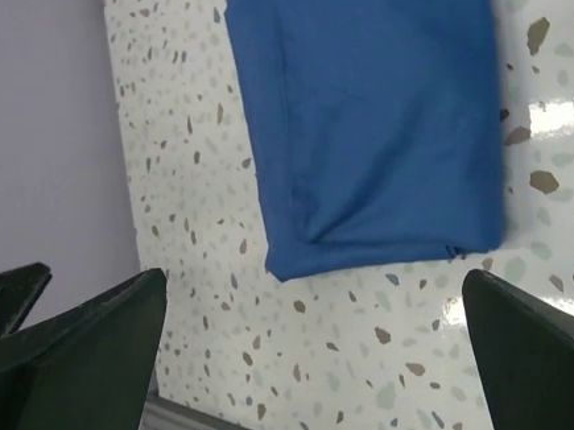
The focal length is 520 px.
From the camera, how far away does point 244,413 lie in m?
0.682

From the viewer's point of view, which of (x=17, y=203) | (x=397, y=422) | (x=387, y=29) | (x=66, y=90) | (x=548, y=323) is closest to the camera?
(x=548, y=323)

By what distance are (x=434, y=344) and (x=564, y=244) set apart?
149 mm

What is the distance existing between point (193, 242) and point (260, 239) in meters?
0.154

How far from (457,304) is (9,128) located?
0.723 m

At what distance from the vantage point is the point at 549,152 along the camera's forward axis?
34.4 cm

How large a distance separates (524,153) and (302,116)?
18.8 cm

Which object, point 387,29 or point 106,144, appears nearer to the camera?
point 387,29

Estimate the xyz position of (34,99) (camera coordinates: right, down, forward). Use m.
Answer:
(-0.400, -0.184, 0.846)

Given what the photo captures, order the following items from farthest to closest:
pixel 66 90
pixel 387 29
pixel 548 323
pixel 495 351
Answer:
pixel 66 90, pixel 387 29, pixel 495 351, pixel 548 323

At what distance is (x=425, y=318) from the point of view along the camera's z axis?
0.447 m

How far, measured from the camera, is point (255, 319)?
0.639 meters

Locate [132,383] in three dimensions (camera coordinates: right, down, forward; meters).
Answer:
(-0.036, 0.039, 0.123)

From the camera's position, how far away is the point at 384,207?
0.409 m

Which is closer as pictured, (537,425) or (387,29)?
(537,425)

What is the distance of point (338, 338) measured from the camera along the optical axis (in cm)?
53.2

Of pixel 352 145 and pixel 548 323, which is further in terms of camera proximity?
pixel 352 145

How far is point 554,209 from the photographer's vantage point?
345mm

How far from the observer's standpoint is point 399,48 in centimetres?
38.0

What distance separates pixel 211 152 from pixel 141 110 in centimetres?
20.0

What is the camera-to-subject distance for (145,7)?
29.96 inches

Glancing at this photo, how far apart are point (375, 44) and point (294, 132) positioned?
0.110 m

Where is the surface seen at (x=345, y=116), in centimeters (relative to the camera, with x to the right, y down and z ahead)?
(4.8, -8.0, 42.2)
